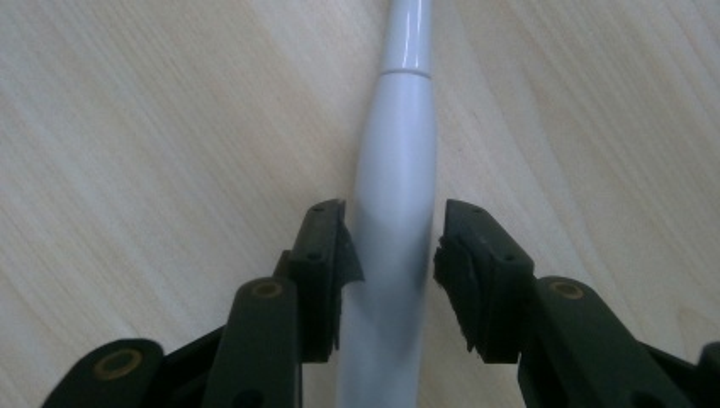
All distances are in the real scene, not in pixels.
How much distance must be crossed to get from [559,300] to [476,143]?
0.075 meters

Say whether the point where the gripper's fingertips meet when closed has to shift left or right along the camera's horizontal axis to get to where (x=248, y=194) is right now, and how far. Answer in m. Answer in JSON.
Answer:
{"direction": "left", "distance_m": 0.047}

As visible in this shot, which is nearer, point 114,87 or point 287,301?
point 287,301

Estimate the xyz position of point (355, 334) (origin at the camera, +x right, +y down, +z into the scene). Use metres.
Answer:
(-0.001, 0.033, 0.094)

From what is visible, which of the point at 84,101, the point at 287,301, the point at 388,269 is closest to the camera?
the point at 287,301

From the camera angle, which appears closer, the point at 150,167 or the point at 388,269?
the point at 388,269

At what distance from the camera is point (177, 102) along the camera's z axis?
12.4 cm

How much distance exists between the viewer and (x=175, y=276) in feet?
0.420

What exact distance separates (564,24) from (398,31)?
0.234 feet

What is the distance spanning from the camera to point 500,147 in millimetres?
129

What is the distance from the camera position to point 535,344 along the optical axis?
0.065 m

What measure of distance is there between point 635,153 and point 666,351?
0.246ft

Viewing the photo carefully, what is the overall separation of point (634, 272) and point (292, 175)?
0.129m

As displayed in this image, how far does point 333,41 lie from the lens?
12.5 centimetres

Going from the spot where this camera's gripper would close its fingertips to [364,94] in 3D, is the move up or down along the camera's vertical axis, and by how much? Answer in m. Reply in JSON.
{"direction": "up", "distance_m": 0.044}

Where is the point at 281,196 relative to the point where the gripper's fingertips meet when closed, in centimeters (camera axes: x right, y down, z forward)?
(-3.6, -0.9, 1.5)

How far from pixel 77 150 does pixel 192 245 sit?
50mm

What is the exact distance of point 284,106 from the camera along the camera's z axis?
12.5 cm

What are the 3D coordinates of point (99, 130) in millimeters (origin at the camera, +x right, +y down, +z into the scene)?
(-88, -25, 124)

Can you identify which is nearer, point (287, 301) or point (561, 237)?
point (287, 301)

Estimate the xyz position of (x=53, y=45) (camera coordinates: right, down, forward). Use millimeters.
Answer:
(-101, -52, 121)

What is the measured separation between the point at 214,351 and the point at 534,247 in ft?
0.365

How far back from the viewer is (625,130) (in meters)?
0.131

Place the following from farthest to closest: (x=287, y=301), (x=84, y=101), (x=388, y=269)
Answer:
(x=84, y=101), (x=388, y=269), (x=287, y=301)

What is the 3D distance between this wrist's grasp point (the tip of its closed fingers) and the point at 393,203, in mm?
25

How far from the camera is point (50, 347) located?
0.421ft

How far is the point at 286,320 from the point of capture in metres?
0.061
